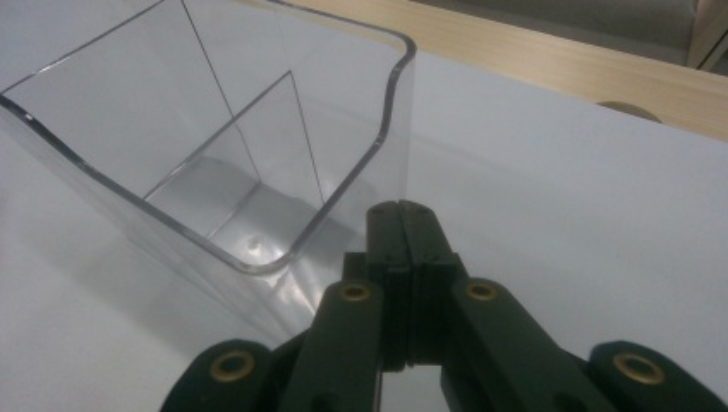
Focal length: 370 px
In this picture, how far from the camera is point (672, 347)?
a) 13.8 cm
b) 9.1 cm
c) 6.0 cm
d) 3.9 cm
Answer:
a)
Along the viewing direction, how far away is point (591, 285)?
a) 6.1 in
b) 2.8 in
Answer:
a)
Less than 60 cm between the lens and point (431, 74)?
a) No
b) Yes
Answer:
b)
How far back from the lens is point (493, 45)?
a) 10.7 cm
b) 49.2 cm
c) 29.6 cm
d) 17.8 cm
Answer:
c)
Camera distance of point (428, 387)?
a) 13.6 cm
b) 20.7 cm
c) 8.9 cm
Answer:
a)
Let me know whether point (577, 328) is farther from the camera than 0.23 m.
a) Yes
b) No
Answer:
b)
